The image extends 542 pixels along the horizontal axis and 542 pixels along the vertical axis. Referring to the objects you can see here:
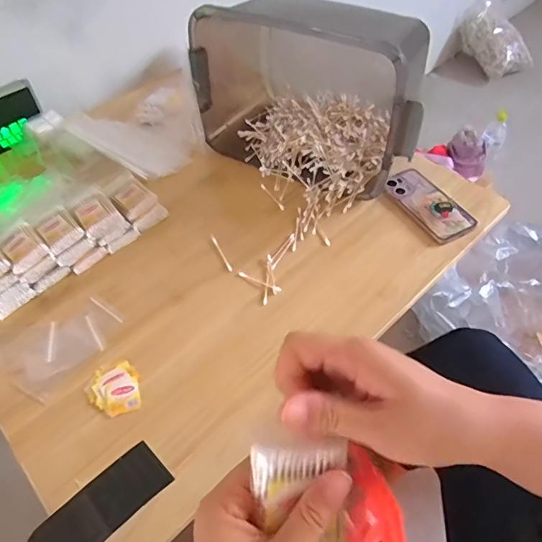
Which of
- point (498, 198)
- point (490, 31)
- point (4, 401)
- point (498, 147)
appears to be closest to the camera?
point (4, 401)

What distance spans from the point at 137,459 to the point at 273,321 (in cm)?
24.8

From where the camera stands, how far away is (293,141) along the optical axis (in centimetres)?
83.3

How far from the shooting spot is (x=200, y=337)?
64.1cm

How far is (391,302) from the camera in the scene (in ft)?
2.174

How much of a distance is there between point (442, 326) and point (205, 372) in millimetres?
606

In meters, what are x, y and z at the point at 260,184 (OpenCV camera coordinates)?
(-0.018, -0.153, 0.815)

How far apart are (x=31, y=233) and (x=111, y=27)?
0.576 meters

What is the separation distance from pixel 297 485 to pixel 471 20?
2456 millimetres

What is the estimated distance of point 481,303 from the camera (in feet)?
3.355

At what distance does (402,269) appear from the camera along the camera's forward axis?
27.45 inches

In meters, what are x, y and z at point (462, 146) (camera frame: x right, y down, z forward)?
(0.575, -0.374, 1.385)

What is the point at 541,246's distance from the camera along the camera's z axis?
122.4 cm

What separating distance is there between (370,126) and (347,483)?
26.95 inches

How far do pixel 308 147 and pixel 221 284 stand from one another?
1.014 ft

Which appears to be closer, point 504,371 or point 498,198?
point 504,371

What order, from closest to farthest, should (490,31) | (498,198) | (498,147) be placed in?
(498,198) → (498,147) → (490,31)

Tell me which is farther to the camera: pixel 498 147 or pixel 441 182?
pixel 498 147

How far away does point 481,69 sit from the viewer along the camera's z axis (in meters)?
2.312

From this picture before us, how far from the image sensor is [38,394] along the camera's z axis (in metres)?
0.591

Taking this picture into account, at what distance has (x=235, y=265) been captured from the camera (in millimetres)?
706

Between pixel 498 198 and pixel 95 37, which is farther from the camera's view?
pixel 95 37

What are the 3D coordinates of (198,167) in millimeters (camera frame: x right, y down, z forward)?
(-132, -188, 841)
